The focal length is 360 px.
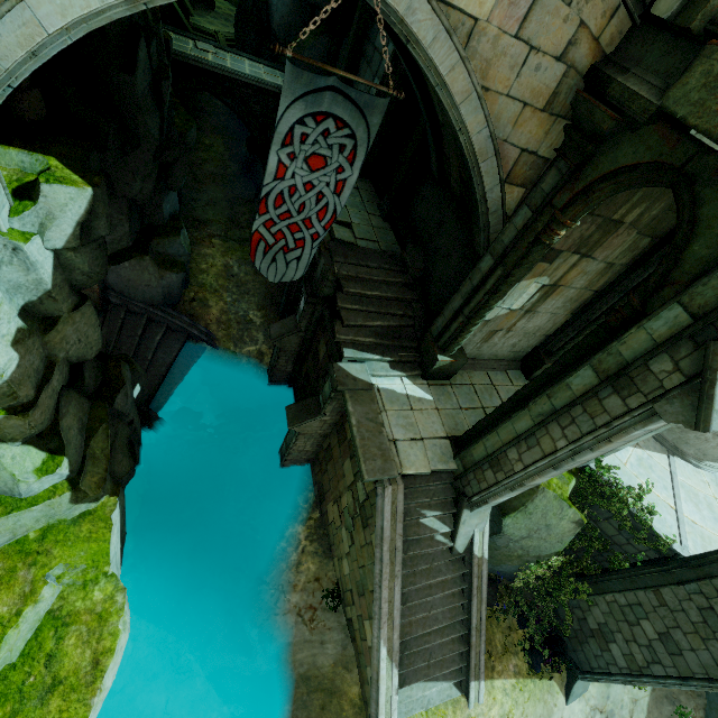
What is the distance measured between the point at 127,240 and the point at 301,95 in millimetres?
9520

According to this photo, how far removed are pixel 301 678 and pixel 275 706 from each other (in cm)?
95

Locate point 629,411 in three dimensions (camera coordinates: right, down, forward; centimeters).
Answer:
(407, 78, 539)

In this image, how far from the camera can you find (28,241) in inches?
229

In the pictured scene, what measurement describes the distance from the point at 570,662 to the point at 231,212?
71.8ft

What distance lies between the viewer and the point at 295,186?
21.3 feet

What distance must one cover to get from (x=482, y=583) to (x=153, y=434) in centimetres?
1084

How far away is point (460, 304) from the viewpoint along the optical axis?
891cm

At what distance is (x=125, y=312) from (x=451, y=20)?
1253cm

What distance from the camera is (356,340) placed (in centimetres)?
968

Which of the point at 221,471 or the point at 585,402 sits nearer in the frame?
the point at 585,402

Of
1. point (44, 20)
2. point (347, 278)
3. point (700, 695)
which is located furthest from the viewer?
point (700, 695)

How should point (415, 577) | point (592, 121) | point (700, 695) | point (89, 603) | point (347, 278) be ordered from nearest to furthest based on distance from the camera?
point (592, 121), point (89, 603), point (415, 577), point (347, 278), point (700, 695)

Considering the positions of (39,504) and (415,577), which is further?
(415,577)

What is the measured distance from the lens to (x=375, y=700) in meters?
8.04

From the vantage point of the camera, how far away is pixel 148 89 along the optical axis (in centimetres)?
868

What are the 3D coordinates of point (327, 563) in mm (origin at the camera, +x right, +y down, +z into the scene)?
(-937, 6002, 10523)

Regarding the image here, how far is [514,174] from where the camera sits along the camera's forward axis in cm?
723

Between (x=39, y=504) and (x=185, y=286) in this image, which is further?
(x=185, y=286)

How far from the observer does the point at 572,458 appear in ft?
21.0

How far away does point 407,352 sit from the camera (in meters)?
10.2

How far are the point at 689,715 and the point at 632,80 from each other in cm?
1690

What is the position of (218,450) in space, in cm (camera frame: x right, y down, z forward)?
(-493, 320, 1257)
